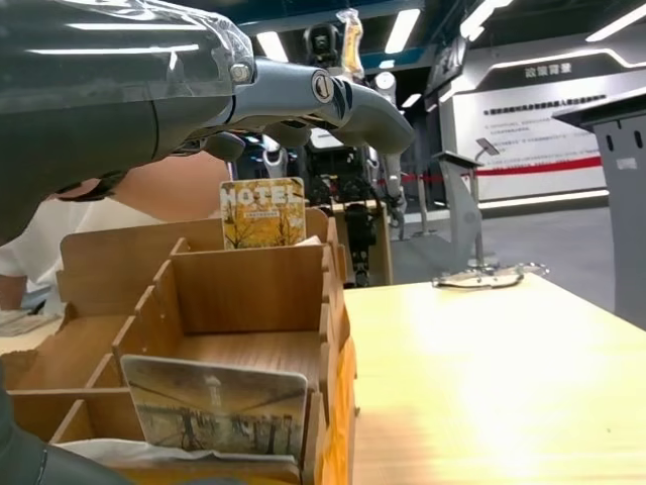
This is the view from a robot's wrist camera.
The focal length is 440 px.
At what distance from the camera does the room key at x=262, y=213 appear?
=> about 275 millimeters
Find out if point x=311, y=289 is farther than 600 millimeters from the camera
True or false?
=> false
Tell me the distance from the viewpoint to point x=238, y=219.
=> about 277 millimeters
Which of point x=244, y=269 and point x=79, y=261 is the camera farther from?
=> point x=79, y=261
